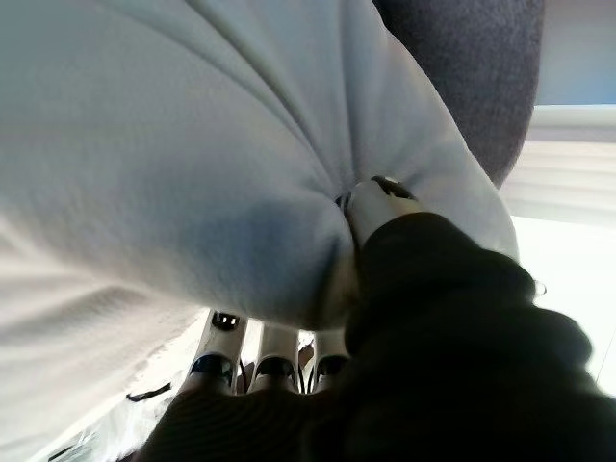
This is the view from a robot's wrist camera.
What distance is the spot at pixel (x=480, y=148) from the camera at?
0.781 m, roughly.

